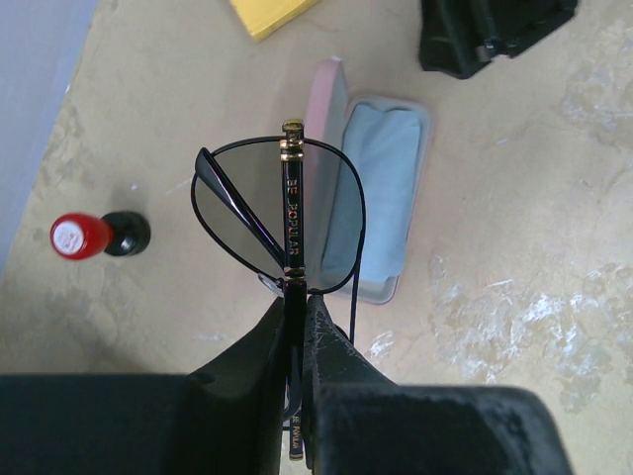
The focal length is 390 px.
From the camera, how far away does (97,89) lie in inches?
13.73

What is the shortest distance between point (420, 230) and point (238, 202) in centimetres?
22.6

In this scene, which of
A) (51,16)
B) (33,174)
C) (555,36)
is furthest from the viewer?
(33,174)

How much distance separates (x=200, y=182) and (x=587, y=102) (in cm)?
31.8

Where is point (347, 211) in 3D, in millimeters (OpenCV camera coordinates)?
(9, -10, 133)

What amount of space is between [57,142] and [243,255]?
0.325 metres

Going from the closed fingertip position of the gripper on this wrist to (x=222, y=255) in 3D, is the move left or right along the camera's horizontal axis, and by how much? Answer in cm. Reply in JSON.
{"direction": "left", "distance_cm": 8.0}

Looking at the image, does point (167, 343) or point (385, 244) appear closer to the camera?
point (385, 244)

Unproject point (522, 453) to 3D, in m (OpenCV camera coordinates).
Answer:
(0.015, 0.016, 0.029)

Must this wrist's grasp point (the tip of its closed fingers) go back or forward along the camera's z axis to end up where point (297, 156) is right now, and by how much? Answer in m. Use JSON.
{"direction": "back", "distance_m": 0.042}

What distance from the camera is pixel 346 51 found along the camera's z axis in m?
0.319

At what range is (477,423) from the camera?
3.0 cm

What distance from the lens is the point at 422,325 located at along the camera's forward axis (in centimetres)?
32.1

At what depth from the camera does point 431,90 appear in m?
0.313

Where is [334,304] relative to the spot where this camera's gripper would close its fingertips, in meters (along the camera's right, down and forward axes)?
(0.020, 0.029, 0.181)

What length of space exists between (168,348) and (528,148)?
353 millimetres

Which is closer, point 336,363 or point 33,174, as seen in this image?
point 336,363

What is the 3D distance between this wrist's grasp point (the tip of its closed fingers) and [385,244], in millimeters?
177

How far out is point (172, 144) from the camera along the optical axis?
0.342 meters

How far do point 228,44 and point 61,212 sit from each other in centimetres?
22.0

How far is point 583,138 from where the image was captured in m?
0.300

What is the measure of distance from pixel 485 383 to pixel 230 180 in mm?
101

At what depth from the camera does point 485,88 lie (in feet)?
1.009

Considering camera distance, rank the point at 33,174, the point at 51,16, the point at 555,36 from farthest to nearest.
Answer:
the point at 33,174 > the point at 51,16 > the point at 555,36

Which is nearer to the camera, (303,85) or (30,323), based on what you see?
(303,85)

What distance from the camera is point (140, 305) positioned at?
1.153 ft

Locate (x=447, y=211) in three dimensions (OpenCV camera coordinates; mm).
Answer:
(103, -24, 315)
